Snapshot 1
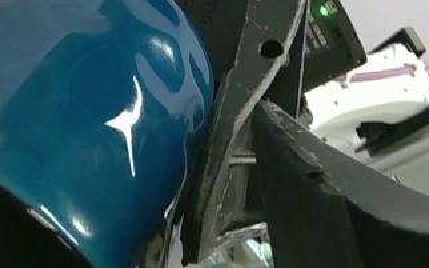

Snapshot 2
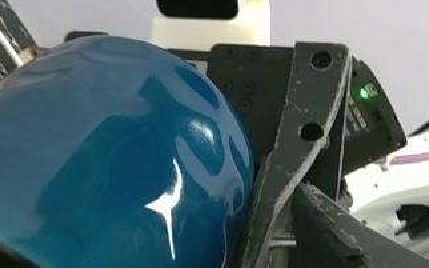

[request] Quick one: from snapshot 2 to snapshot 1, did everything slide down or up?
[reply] Up.
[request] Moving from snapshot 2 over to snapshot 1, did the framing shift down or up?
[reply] Down.
